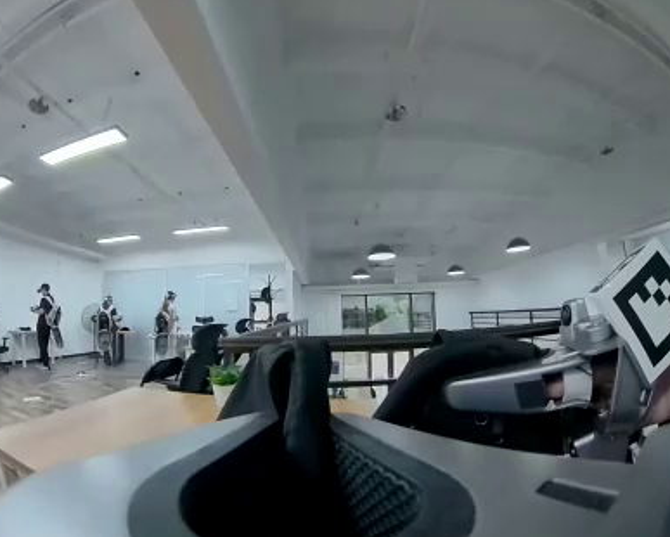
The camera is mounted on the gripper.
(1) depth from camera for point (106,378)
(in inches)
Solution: approx. 136.9 inches
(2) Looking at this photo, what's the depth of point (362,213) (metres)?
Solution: approx. 6.518 metres
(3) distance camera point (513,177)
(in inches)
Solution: approx. 193.6 inches
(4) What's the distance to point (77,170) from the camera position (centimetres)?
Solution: approx. 323.9 centimetres
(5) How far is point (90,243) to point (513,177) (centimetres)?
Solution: approx. 996.4 centimetres
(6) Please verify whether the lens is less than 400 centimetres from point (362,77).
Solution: yes
